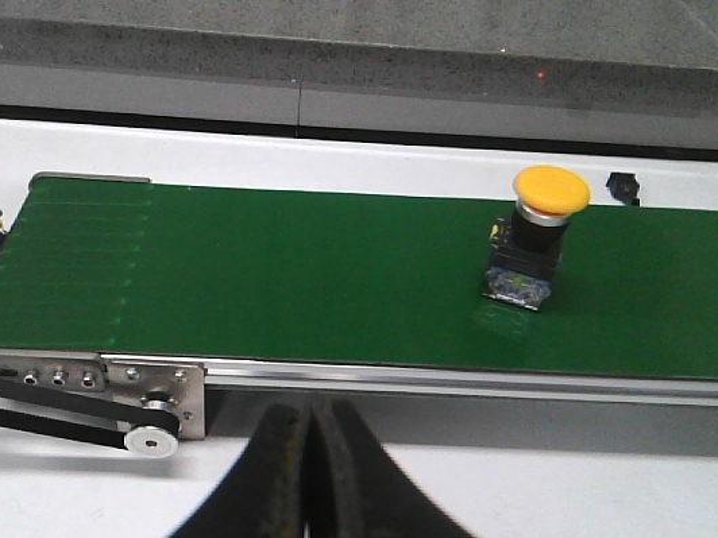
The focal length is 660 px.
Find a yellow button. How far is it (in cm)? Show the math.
Pixel: (551, 189)
Edge pixels: (516, 190), (589, 190)
Size in the image = 589 − 516 = 73 px
Real size ≈ 3.7 cm
Depth = focal length × real size ÷ size in the image = 660 × 3.7 ÷ 73 = 33.5 cm
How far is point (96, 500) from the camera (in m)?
0.35
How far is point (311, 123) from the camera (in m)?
0.62
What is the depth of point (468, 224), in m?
0.43
